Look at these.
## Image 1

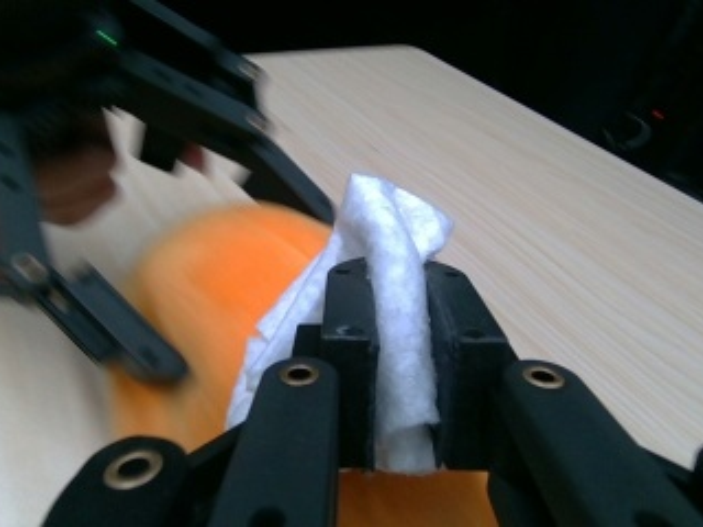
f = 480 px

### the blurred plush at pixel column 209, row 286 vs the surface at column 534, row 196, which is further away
the surface at column 534, row 196

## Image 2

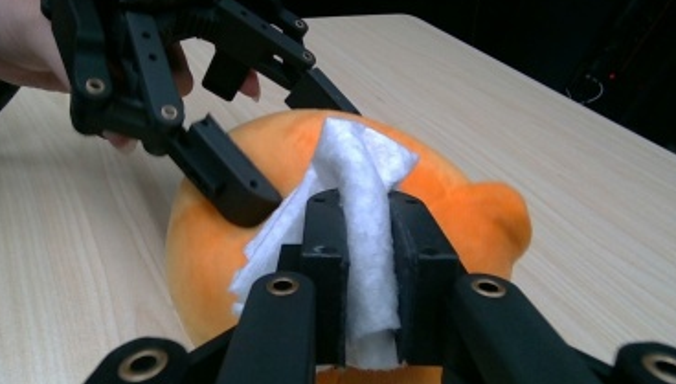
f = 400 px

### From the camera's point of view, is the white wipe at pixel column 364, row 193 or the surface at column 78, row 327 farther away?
the surface at column 78, row 327

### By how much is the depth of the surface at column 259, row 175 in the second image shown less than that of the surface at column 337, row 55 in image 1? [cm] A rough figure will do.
47 cm

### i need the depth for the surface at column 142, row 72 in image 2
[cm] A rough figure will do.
~13 cm

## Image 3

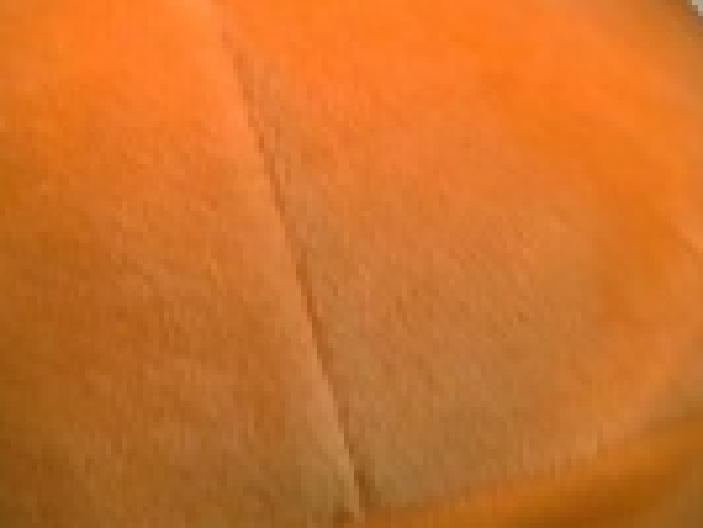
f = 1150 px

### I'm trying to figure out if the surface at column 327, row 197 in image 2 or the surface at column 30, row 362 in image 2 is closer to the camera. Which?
the surface at column 327, row 197 in image 2

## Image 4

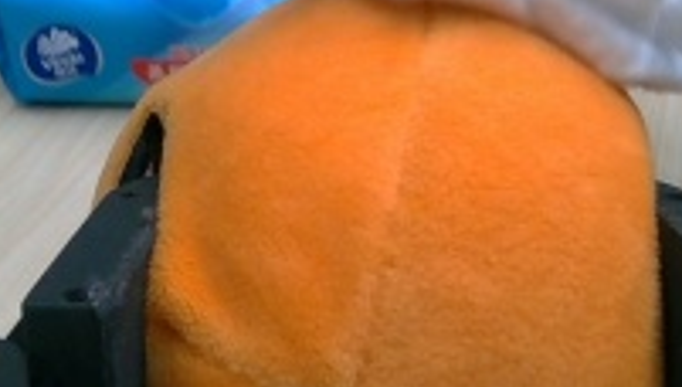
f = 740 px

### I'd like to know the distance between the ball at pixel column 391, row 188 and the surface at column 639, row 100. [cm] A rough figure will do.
~32 cm

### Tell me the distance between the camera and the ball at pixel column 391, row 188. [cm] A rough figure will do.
~7 cm

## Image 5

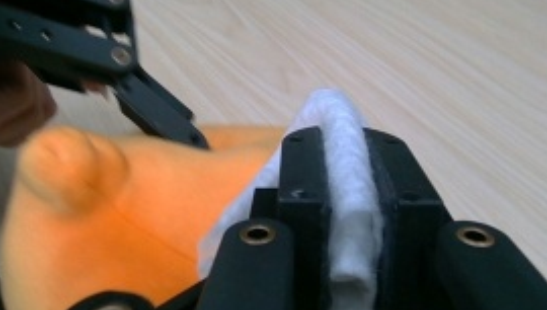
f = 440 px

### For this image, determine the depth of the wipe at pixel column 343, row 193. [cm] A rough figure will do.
~8 cm

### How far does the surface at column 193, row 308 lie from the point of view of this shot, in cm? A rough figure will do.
~7 cm

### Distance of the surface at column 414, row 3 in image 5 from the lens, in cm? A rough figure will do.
~38 cm

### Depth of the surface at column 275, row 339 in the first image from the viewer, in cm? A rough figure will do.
~10 cm

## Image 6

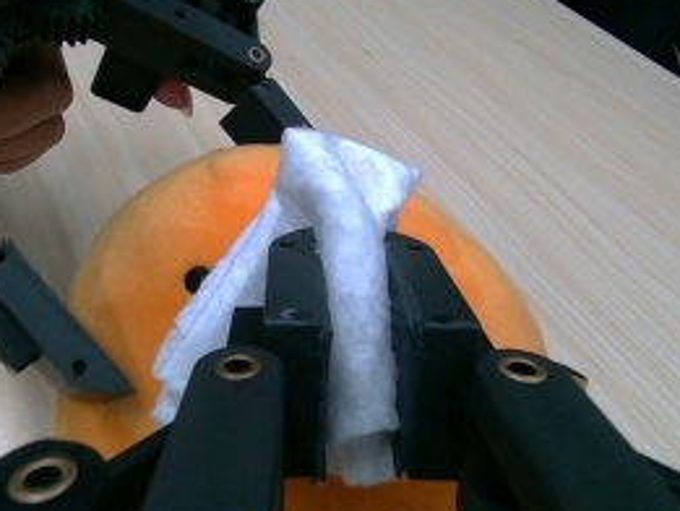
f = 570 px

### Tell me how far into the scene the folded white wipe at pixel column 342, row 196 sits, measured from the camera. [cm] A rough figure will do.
~10 cm

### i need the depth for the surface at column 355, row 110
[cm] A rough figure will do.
~35 cm

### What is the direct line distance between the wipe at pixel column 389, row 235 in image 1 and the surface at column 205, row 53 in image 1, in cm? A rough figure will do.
~11 cm

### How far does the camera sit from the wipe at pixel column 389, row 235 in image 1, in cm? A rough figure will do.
~10 cm

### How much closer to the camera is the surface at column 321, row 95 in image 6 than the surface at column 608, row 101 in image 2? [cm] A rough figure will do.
118 cm

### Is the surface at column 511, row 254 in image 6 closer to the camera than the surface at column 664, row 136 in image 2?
yes

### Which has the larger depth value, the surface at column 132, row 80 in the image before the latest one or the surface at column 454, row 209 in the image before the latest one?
the surface at column 454, row 209 in the image before the latest one

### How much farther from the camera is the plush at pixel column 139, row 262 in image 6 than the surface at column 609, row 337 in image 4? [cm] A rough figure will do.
4 cm

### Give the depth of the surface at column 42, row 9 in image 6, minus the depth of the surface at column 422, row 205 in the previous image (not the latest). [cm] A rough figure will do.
6 cm

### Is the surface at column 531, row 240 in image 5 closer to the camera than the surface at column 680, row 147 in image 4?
yes

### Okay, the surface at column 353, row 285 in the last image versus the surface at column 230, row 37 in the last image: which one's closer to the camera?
the surface at column 353, row 285 in the last image

